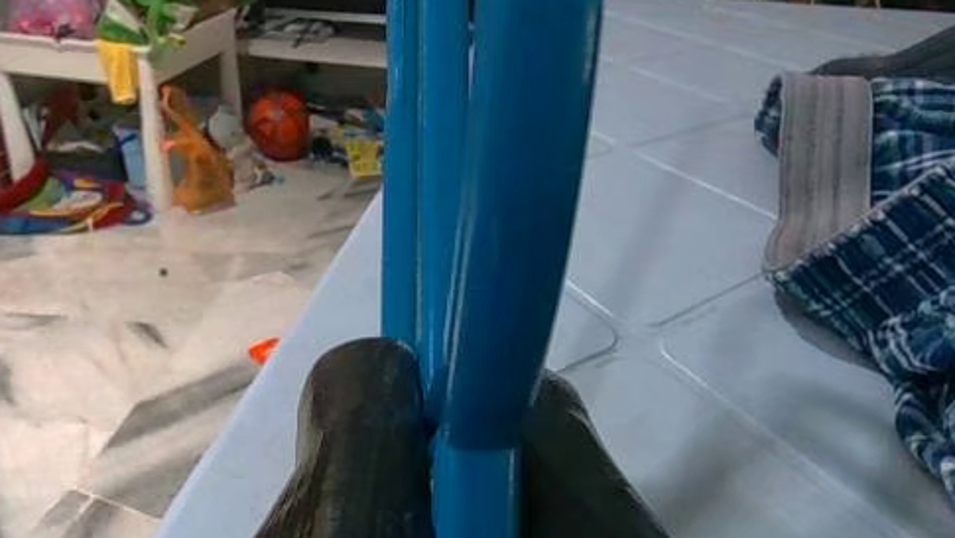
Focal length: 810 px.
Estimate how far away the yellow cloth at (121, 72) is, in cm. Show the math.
True span ≈ 13.1 cm
Opposite edges: (114, 42), (130, 103)
Span in the image = sqrt((130 - 114)^2 + (103 - 42)^2) = 63 px
Distance = focal length * true span / span in the image = 810 * 13.1 / 63 = 168.4 cm
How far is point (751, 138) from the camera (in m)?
0.424
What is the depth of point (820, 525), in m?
0.190
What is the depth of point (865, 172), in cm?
30.2
